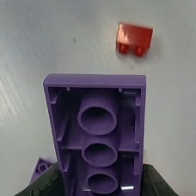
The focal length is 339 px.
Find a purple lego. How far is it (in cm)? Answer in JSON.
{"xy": [95, 140], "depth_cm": 12.9}
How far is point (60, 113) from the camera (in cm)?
12.7
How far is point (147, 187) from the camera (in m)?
0.115
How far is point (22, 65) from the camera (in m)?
0.338
